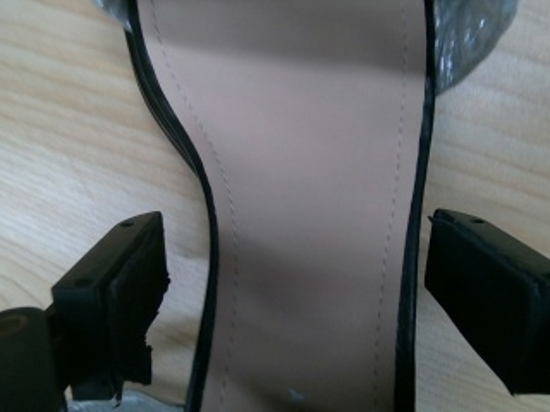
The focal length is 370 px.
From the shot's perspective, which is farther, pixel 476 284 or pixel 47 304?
pixel 47 304

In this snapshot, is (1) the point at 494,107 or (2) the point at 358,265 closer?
(2) the point at 358,265

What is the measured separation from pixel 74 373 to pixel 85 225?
0.214 ft

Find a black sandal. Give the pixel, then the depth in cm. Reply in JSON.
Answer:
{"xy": [306, 196], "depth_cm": 9.4}

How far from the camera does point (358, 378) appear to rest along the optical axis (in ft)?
0.270

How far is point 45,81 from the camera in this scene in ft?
0.381

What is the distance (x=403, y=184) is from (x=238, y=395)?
6.3 cm

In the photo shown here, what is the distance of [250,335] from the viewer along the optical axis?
0.084 metres

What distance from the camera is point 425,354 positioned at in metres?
0.120

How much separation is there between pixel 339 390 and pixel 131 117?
0.318ft

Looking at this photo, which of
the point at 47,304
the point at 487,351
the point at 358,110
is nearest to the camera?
the point at 487,351

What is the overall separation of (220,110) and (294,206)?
3.2cm

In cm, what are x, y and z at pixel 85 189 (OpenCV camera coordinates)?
(-6.1, -0.5, 11.9)

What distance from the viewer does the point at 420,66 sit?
98 mm

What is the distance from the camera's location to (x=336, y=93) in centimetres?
9.8

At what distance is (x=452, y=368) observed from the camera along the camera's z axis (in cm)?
12.1

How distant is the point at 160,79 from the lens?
0.100 meters

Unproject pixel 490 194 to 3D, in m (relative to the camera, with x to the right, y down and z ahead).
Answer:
(0.066, -0.003, 0.116)
